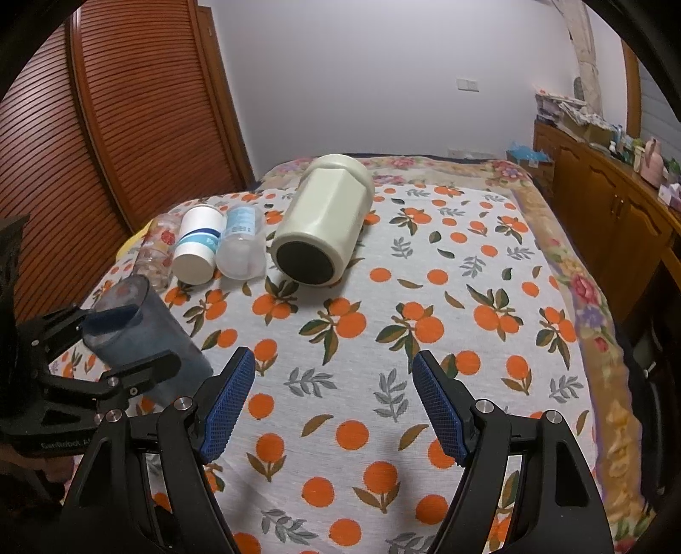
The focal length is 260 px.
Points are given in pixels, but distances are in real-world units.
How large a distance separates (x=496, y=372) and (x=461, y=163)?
1.314 m

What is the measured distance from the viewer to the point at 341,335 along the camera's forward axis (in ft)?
0.686

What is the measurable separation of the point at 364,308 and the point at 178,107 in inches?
47.47

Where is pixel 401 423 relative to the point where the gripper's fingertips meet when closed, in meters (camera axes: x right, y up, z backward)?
(0.043, -0.056, -0.020)

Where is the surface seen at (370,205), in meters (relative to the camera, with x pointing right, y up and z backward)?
(0.041, 0.087, -0.285)

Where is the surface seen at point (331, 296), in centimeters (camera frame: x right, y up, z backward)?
(-0.2, -1.3, -24.1)

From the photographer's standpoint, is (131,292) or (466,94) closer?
(131,292)

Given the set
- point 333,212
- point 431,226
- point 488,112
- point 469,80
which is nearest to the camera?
point 333,212

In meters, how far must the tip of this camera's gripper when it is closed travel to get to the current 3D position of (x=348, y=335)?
0.080

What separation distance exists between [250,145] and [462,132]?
1.878 metres

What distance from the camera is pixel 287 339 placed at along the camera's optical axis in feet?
0.699

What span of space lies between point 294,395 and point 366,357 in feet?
0.197

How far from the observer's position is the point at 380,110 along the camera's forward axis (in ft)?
5.594

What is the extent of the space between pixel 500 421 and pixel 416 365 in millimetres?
53

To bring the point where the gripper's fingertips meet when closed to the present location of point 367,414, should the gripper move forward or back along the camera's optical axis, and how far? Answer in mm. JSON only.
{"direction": "forward", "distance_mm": 29}

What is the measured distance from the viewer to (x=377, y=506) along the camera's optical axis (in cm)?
11.1

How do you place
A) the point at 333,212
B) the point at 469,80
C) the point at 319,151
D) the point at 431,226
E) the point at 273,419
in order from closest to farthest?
1. the point at 273,419
2. the point at 333,212
3. the point at 431,226
4. the point at 469,80
5. the point at 319,151

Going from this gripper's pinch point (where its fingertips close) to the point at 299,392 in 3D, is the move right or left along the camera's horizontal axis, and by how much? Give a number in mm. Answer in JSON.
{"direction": "left", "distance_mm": 26}

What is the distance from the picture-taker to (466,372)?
166 mm

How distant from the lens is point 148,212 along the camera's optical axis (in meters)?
0.788

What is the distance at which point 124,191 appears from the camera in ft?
2.181

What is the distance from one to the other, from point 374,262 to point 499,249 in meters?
0.148

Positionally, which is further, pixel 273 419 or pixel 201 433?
pixel 273 419

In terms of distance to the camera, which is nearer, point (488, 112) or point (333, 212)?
point (333, 212)

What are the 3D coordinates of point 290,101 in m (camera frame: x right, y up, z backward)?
(-0.357, 1.503, -1.781)

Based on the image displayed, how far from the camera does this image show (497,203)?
32.3 centimetres

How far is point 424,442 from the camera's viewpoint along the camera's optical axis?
0.448 feet
